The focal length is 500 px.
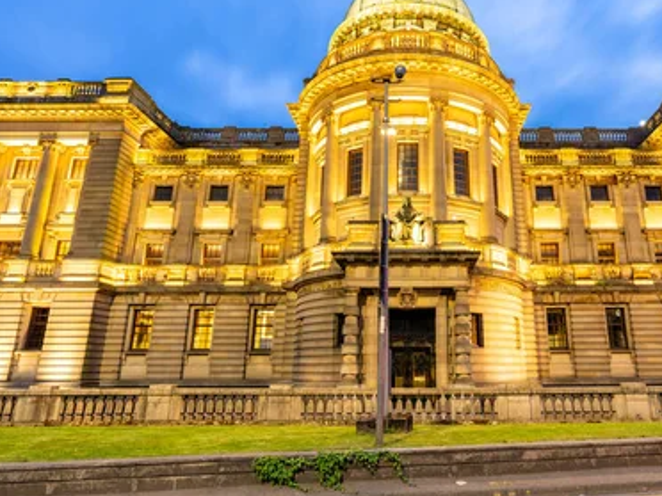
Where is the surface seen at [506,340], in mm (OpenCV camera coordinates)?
(8875, 4634, 24638)

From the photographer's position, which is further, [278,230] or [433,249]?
[278,230]

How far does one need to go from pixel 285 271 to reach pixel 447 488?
23729 millimetres

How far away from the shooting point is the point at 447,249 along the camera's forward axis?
2172cm

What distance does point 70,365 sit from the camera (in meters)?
31.4

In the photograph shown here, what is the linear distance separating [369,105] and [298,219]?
28.0ft

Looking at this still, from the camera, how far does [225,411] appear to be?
1599 cm

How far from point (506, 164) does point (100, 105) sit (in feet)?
87.1

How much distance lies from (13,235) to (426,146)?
27.3 meters

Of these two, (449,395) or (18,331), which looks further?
(18,331)

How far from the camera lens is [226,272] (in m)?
33.9

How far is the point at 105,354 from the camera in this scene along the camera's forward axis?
1309 inches

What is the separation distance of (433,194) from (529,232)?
1099cm

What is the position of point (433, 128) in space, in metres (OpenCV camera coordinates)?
(5.59, -6.48, 26.22)

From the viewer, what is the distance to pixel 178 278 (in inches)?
1349

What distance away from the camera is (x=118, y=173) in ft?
113

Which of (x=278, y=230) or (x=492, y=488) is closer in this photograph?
(x=492, y=488)

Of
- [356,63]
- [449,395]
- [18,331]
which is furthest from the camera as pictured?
[18,331]

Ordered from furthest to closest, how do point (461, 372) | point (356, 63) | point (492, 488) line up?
point (356, 63)
point (461, 372)
point (492, 488)

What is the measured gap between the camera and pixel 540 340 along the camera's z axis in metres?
30.1

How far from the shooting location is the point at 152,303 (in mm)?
33856

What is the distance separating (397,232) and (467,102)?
975 cm

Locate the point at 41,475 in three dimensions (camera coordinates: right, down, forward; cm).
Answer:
(-484, 384, 981)
